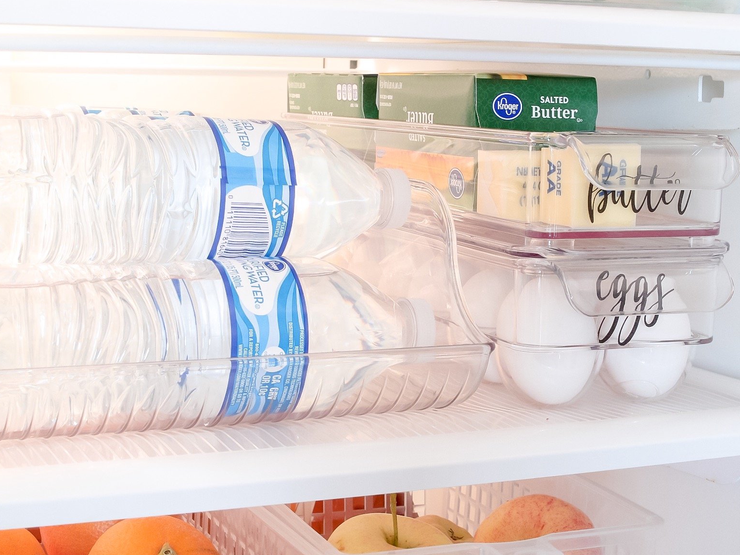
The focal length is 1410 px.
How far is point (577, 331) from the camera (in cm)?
63.9
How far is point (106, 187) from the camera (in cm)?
60.4
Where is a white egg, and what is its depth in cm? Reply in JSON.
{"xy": [546, 330], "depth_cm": 63.4}
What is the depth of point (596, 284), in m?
0.640
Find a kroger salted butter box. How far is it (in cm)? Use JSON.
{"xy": [490, 101], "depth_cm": 66.4}
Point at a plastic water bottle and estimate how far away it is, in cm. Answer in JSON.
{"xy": [149, 187], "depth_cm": 60.3}
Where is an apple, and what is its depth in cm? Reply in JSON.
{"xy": [383, 534], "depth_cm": 68.5}
